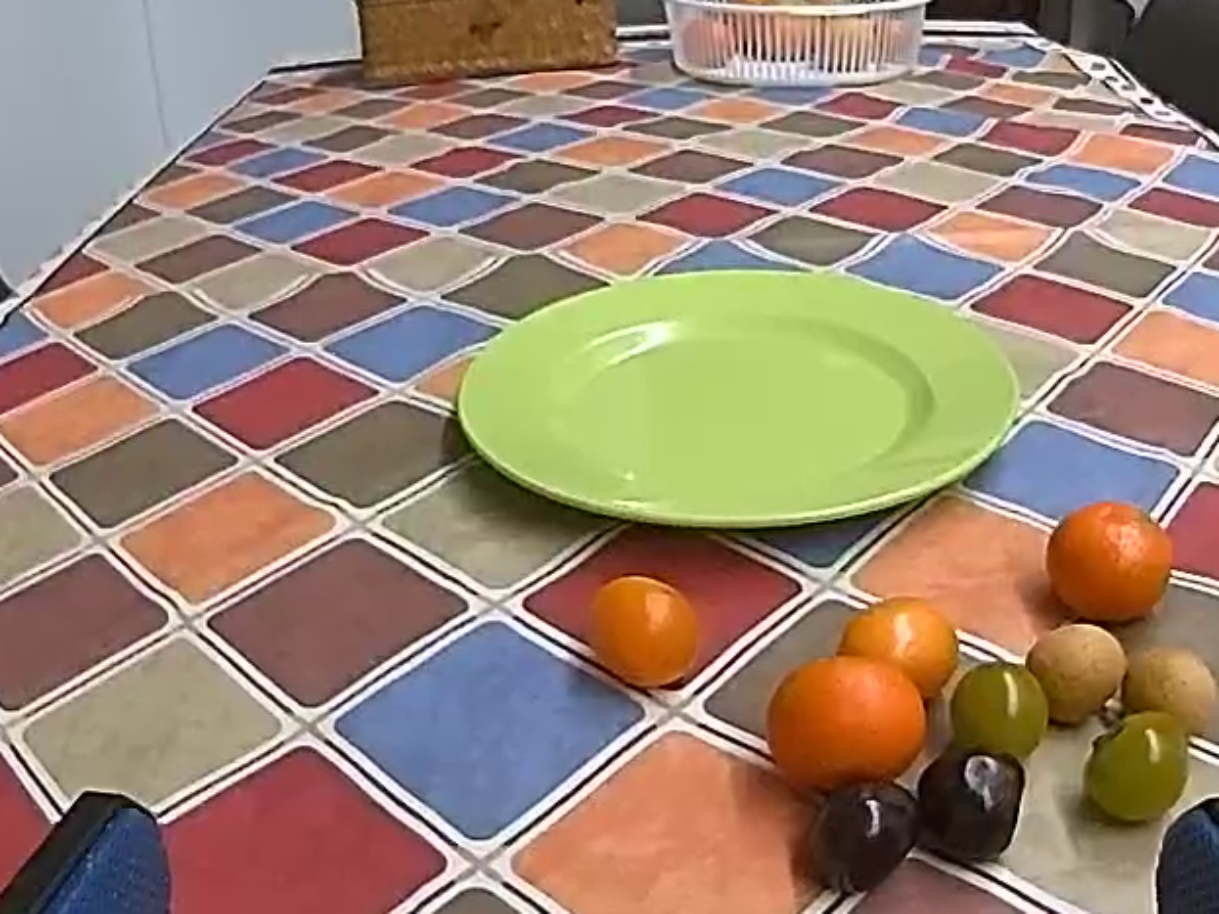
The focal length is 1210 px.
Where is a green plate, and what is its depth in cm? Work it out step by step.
Position in the image: (681, 400)
Opposite edges: (458, 400), (1016, 400)
Size in pixels = 1016 - 458 = 558 px
Real size: about 21.8 cm
Distance = focal length * real size / size in pixels = 1210 * 21.8 / 558 = 47.3 cm
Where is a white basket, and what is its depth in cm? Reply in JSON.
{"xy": [736, 30], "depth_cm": 103.1}
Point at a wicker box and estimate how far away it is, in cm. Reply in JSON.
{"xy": [497, 20], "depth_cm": 110.8}
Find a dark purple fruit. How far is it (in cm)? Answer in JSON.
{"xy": [867, 824], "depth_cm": 26.8}
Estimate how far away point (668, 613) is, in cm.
33.8
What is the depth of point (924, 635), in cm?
32.1
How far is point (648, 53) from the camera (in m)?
1.203
